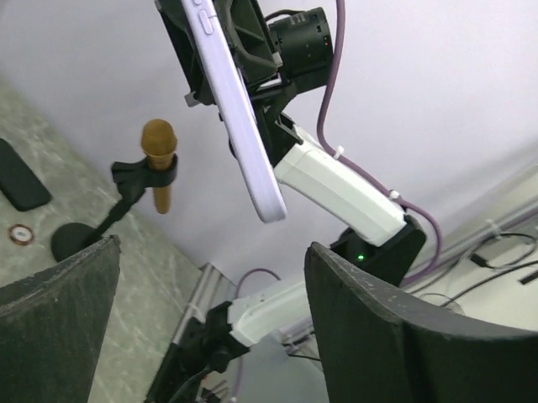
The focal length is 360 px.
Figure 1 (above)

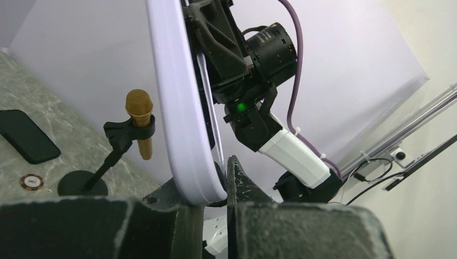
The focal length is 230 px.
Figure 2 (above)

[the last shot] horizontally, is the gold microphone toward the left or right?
left
